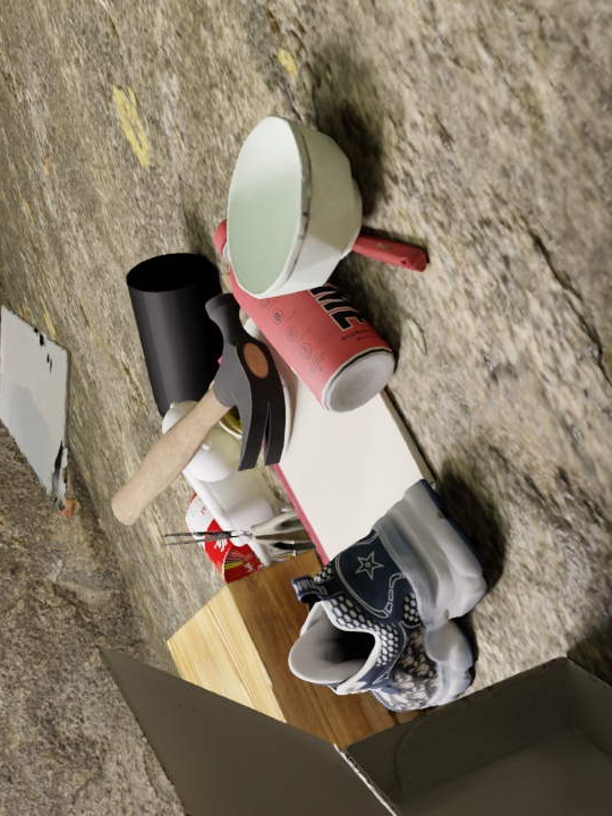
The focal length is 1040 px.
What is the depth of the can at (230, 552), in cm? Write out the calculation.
Opposite edges: (187, 505), (266, 565)
Real size across the line of sight ~ 11.1 cm
Apparent size = sqrt((266 - 187)**2 + (565 - 505)**2) = 99 px
Depth = focal length * real size / apparent size = 1040 * 11.1 / 99 = 116.6 cm
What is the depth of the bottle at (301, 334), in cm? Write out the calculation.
Opposite edges: (232, 273), (347, 412)
Real size across the line of sight ~ 13.0 cm
Apparent size = sqrt((347 - 232)**2 + (412 - 273)**2) = 180 px
Depth = focal length * real size / apparent size = 1040 * 13.0 / 180 = 75.1 cm
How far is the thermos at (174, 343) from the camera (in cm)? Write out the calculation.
Opposite edges: (163, 254), (197, 401)
Real size across the line of sight ~ 15.9 cm
Apparent size = sqrt((197 - 163)**2 + (401 - 254)**2) = 151 px
Depth = focal length * real size / apparent size = 1040 * 15.9 / 151 = 109.5 cm
